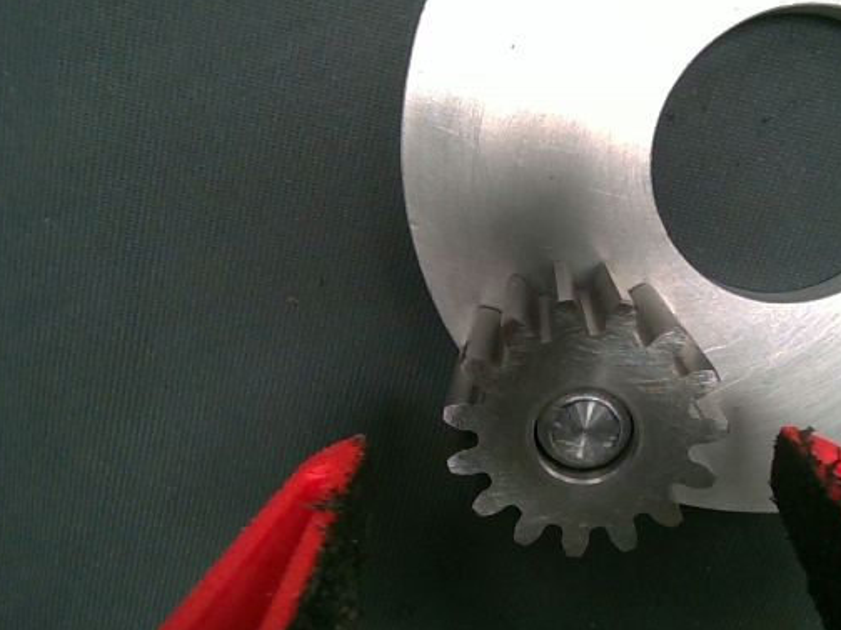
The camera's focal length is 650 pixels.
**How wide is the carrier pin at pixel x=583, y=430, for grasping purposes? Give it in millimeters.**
about 14mm

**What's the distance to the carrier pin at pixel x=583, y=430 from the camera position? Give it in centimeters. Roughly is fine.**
about 10cm

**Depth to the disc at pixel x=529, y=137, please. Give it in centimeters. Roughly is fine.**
about 11cm

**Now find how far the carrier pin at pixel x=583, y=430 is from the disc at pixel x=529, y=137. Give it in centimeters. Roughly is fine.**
about 5cm

